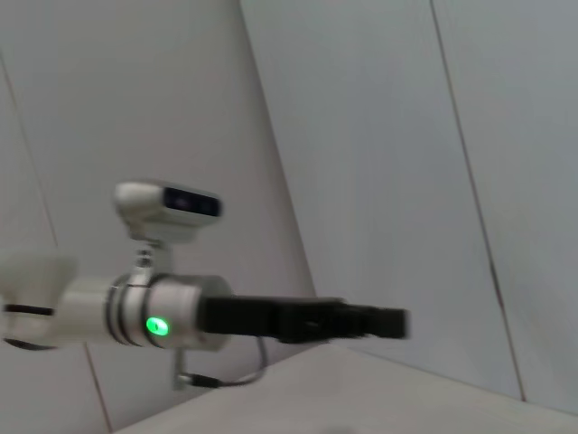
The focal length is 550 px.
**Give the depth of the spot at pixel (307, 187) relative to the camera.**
84.8 centimeters.

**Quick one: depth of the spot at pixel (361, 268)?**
78.8 centimeters.

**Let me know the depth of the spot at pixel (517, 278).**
56.2 centimeters.

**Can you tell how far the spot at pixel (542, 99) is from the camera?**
48.6 centimeters.

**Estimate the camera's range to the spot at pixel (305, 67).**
76.5 centimeters.

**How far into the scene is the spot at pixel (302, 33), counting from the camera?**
75.3 centimeters.

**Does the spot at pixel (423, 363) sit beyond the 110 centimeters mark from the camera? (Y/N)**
N.

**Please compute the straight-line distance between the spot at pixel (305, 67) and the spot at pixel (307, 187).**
18.2 centimeters.

